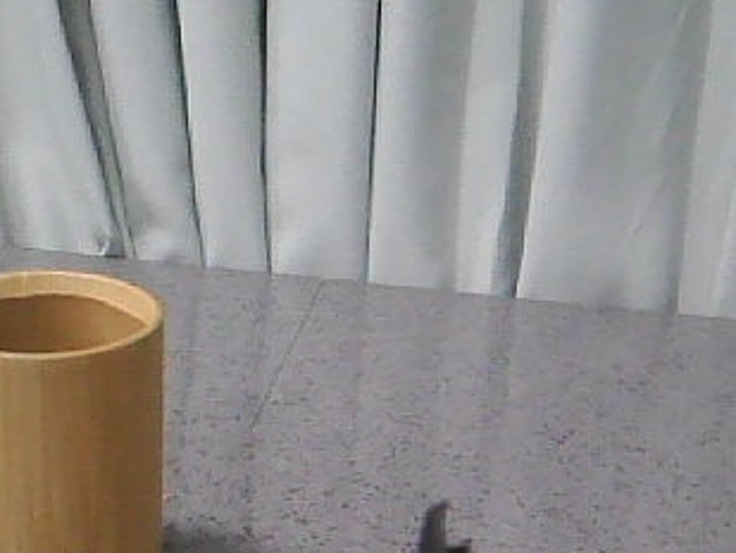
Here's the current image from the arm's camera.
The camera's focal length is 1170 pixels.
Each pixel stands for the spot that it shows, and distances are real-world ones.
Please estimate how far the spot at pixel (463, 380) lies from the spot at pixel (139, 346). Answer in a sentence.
Measured point to point, the spot at pixel (463, 380) and the spot at pixel (139, 346) are 32.8 cm apart.
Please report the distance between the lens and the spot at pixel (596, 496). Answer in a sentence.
From the lens, the spot at pixel (596, 496) is about 57.0 cm away.
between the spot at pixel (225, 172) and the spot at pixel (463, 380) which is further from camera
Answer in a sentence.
Comparing the spot at pixel (463, 380) and the spot at pixel (225, 172), the more distant object is the spot at pixel (225, 172).
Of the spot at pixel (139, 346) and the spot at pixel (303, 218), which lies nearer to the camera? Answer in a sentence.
The nearer to the camera, of the spot at pixel (139, 346) and the spot at pixel (303, 218), is the spot at pixel (139, 346).
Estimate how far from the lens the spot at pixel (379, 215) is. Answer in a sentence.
The spot at pixel (379, 215) lies at roughly 82.9 cm from the camera.
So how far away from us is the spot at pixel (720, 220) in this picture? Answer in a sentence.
In camera coordinates, the spot at pixel (720, 220) has a depth of 80.7 cm.
